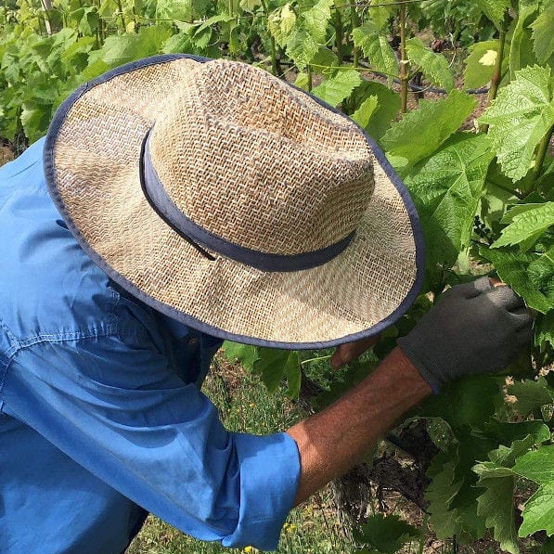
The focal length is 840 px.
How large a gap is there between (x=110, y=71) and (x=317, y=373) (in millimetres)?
1922

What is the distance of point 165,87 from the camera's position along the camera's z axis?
1.84 m

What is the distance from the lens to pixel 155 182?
145 cm

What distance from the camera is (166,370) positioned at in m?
1.59

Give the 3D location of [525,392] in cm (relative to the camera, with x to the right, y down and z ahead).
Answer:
(51, 23, 173)

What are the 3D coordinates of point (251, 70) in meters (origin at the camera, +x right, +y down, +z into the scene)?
(-0.04, -0.35, 1.42)

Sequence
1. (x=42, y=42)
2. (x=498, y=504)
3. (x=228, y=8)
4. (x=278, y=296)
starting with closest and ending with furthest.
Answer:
1. (x=278, y=296)
2. (x=498, y=504)
3. (x=228, y=8)
4. (x=42, y=42)

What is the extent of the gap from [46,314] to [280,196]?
0.48 metres

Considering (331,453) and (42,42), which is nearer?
(331,453)

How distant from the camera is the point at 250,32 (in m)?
3.72

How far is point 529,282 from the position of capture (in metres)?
1.46

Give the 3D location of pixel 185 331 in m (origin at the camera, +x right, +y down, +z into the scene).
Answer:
(-0.18, 0.11, 1.67)

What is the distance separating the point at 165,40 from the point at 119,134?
5.46ft

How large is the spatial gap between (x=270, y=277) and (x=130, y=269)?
0.80 ft

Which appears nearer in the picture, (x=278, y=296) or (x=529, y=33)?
(x=278, y=296)

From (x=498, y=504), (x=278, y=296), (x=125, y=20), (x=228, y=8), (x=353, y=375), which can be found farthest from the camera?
(x=125, y=20)

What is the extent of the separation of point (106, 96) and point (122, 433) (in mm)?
715

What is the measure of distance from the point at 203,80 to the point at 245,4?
59.1 inches

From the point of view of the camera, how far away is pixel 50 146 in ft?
5.30

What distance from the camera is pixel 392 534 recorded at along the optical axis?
247 cm

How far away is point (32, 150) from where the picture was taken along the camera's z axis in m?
1.93

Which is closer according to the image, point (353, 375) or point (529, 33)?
point (529, 33)

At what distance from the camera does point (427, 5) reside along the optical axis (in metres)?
5.27
